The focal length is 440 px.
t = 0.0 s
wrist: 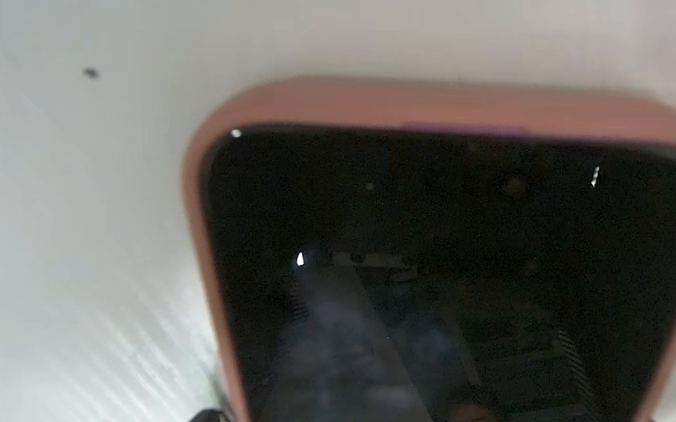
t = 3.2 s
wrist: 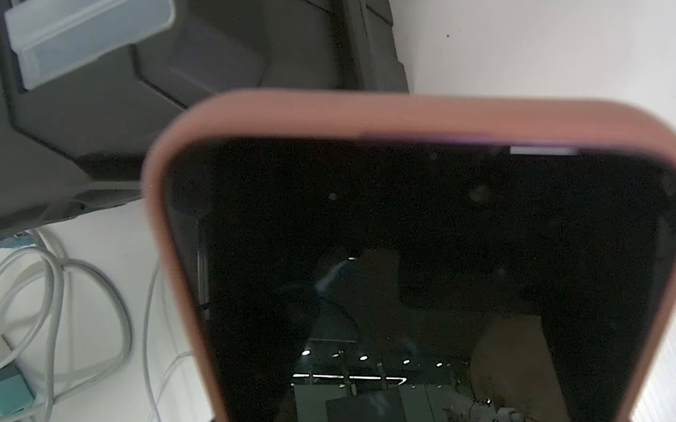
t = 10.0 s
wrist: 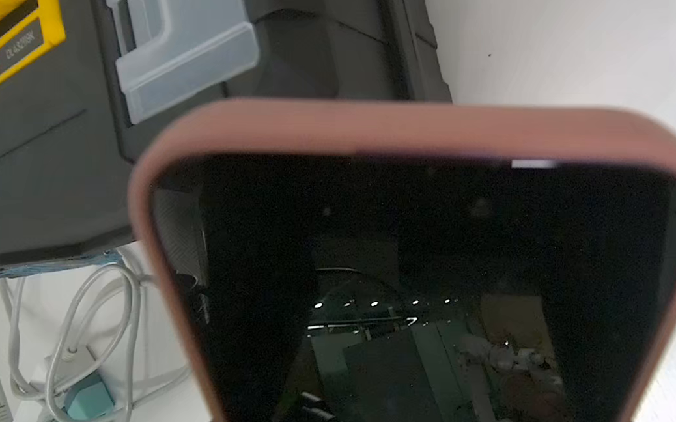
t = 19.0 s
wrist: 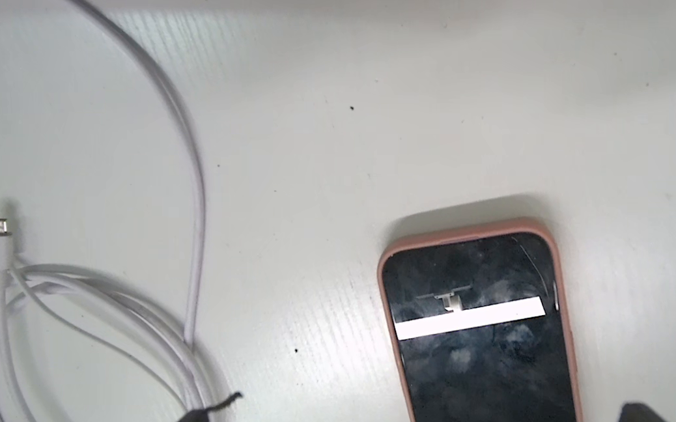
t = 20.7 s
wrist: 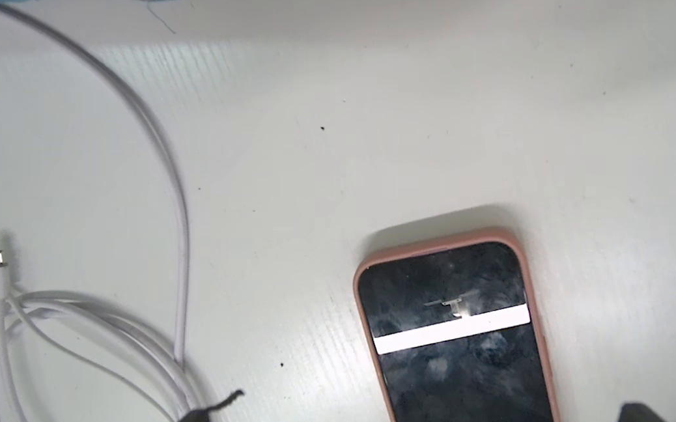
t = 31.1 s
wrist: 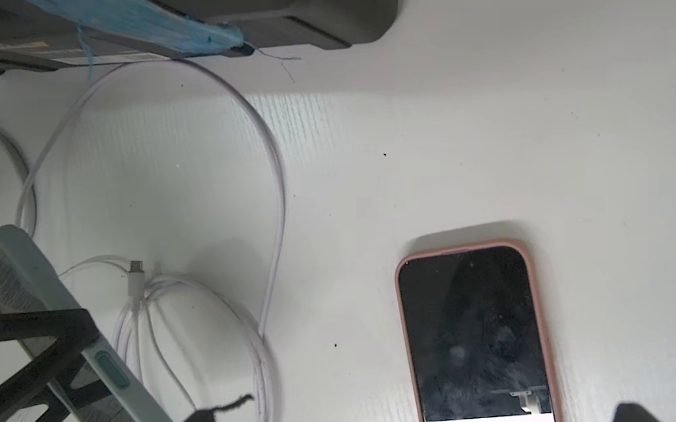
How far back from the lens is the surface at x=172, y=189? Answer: The camera is 0.335 meters from the surface at x=172, y=189.
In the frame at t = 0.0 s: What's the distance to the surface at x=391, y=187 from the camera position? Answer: 0.060 meters.
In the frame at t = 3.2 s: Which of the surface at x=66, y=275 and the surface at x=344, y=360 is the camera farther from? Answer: That's the surface at x=66, y=275.
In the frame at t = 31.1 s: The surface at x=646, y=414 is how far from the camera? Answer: The depth is 0.080 meters.
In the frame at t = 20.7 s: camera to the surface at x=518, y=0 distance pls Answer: The surface at x=518, y=0 sits about 0.152 meters away.
